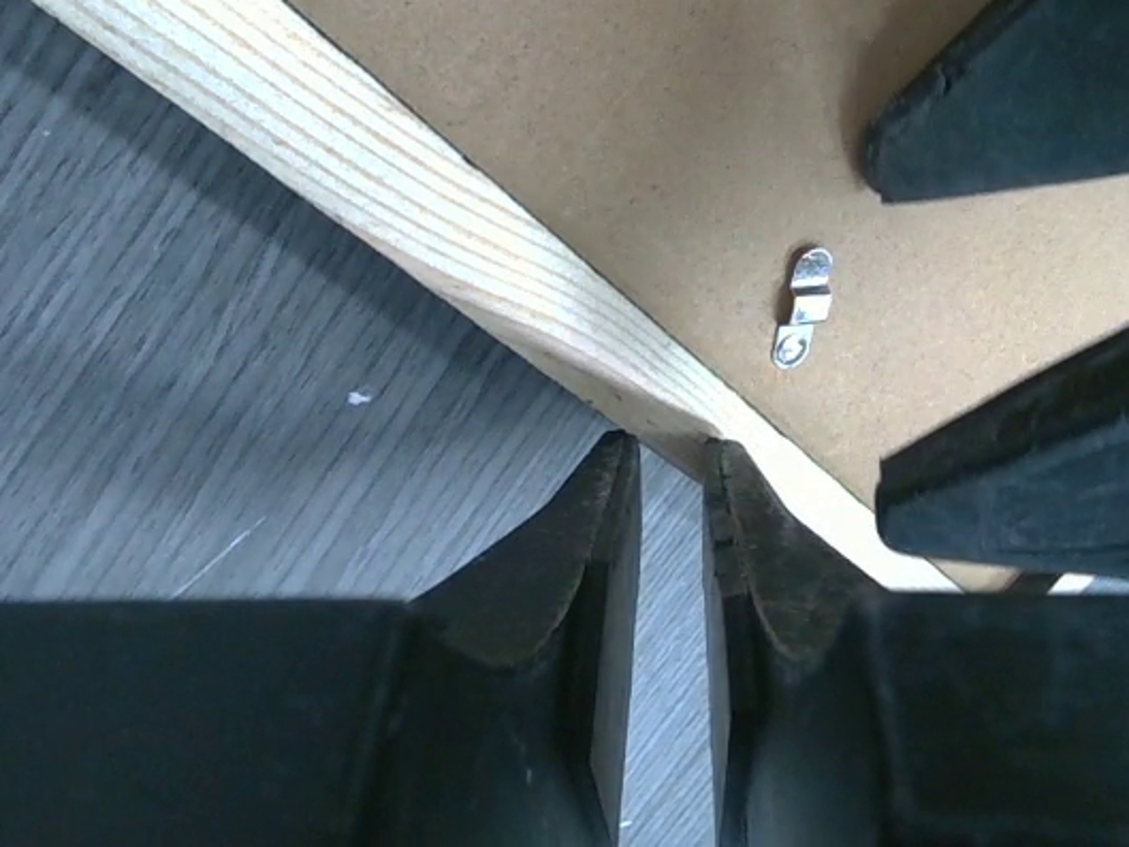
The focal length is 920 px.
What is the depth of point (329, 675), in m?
0.032
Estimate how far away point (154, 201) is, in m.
0.112
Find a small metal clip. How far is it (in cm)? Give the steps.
Position in the image: (809, 286)
Endpoints: (790, 368), (822, 249)
Apparent size = √((822 − 790)² + (368 − 249)²) = 123 px
Actual size ≈ 2.2 cm
Distance = focal length × actual size / apparent size = 920 × 2.2 / 123 = 16.5 cm
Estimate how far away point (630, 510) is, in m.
0.132
